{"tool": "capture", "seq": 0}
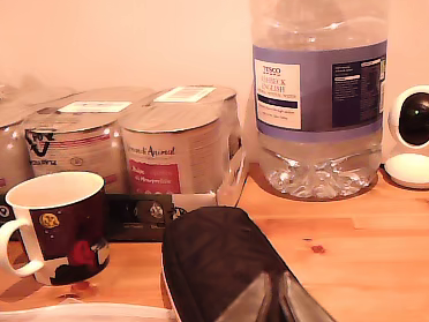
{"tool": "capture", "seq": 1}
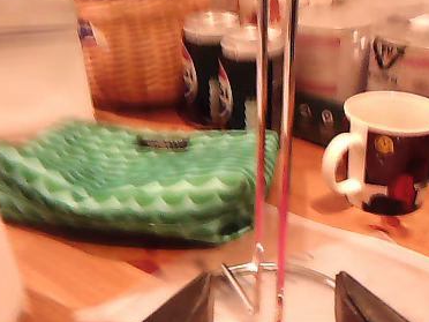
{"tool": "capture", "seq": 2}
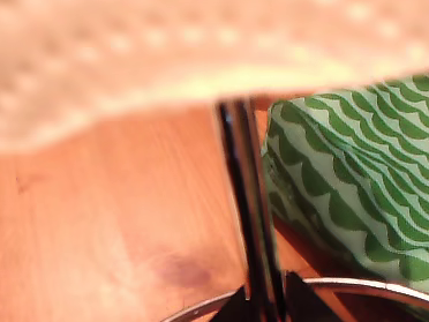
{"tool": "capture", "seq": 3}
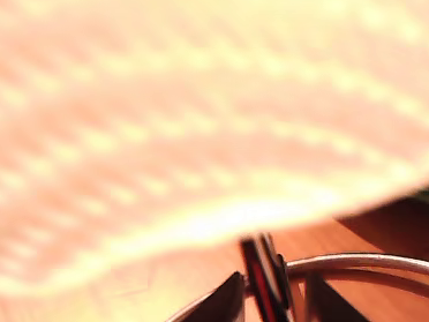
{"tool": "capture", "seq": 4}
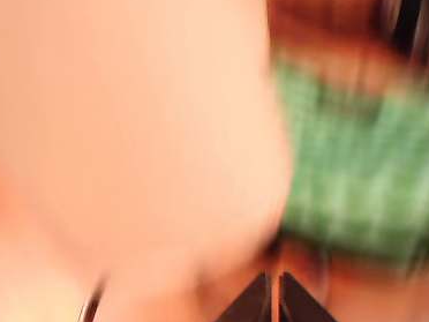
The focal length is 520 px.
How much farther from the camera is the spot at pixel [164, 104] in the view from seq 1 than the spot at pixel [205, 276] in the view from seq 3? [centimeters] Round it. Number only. 42
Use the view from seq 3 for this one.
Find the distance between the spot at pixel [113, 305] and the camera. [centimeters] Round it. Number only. 20
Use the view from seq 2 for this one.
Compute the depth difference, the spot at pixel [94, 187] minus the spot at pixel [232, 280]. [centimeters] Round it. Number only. 6
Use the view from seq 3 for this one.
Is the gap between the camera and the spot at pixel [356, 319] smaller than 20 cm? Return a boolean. true
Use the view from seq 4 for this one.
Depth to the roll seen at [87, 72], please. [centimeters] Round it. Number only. 17
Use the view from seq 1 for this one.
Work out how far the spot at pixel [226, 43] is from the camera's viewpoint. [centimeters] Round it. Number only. 48
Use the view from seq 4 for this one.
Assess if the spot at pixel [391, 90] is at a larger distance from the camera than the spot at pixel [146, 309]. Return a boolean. true
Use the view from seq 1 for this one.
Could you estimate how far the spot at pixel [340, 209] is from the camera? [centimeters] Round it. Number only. 43
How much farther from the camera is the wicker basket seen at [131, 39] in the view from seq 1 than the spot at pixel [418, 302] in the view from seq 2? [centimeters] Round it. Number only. 38
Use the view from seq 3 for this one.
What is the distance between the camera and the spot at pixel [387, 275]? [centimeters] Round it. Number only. 18
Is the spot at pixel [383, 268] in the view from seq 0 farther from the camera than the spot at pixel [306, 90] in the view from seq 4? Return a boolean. true
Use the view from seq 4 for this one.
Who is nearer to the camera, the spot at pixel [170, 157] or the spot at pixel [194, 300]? spot at pixel [170, 157]
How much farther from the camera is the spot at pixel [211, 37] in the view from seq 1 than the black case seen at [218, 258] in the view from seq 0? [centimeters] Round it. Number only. 11
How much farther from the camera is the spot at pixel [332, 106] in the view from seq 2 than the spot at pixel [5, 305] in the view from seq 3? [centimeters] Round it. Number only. 7
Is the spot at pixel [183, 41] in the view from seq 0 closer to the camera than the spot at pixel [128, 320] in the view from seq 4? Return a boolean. false
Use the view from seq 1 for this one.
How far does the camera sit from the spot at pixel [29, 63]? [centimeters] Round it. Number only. 53
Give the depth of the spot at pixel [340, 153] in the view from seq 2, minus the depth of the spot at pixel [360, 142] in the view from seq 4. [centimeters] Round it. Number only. -8
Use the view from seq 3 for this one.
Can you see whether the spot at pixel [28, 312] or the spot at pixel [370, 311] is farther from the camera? spot at pixel [28, 312]
